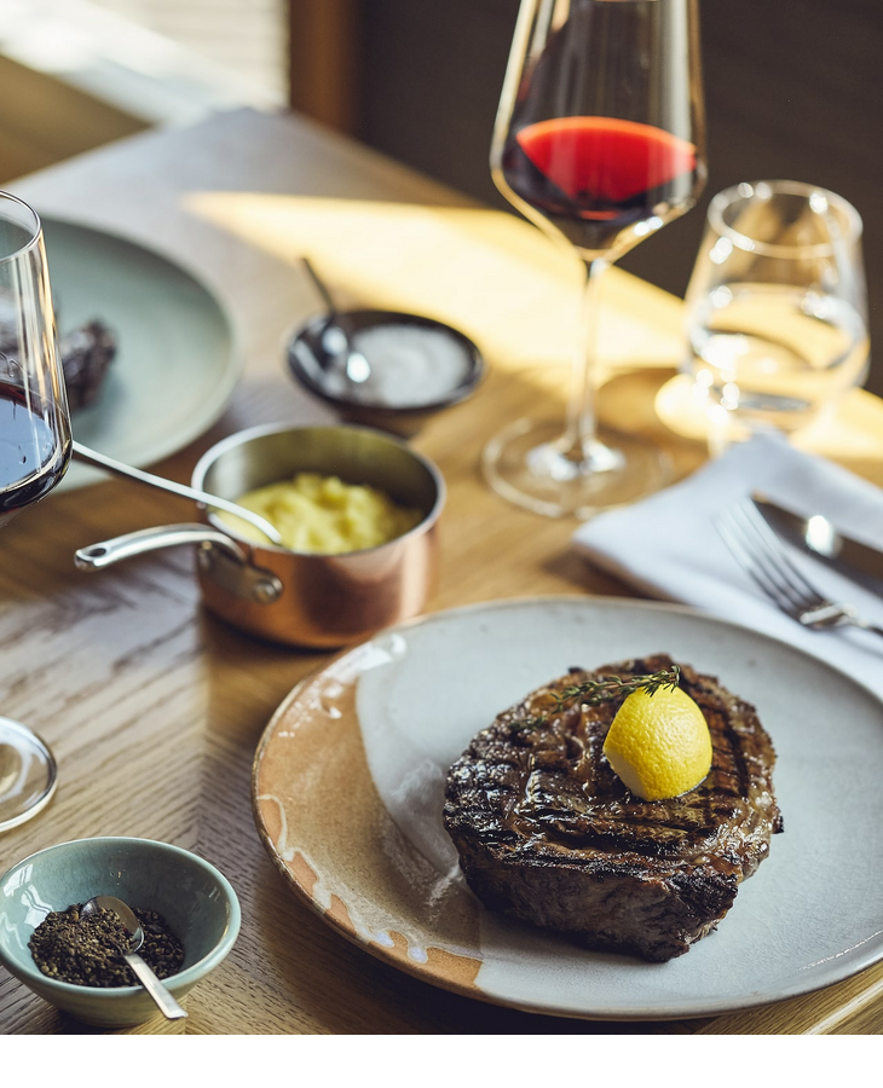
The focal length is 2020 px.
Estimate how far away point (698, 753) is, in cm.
68.0
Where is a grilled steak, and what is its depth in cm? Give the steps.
Location: (601, 828)
Endpoints: (444, 814), (780, 828)
Size in pixels = sqrt((780 - 444)^2 + (828 - 814)^2) = 336 px
True size ≈ 11.1 cm
Depth = focal length * true size / size in pixels = 2020 * 11.1 / 336 = 66.7 cm
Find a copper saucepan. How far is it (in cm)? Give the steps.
Location: (287, 573)
Endpoints: (76, 555), (436, 533)
Size in pixels = sqrt((436 - 76)^2 + (555 - 533)^2) = 361 px
True size ≈ 14.0 cm
Depth = focal length * true size / size in pixels = 2020 * 14.0 / 361 = 78.3 cm
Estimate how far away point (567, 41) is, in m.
0.809
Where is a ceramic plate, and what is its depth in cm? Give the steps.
Location: (149, 348)
Endpoints: (91, 227), (175, 450)
Size in pixels = sqrt((175 - 91)^2 + (450 - 227)^2) = 238 px
True size ≈ 11.3 cm
Depth = focal length * true size / size in pixels = 2020 * 11.3 / 238 = 95.9 cm
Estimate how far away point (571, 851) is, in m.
0.657
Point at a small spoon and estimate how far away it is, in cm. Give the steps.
Location: (173, 488)
Endpoints: (74, 447), (277, 530)
Size in pixels = sqrt((277 - 74)^2 + (530 - 447)^2) = 219 px
True size ≈ 8.2 cm
Depth = focal length * true size / size in pixels = 2020 * 8.2 / 219 = 75.6 cm
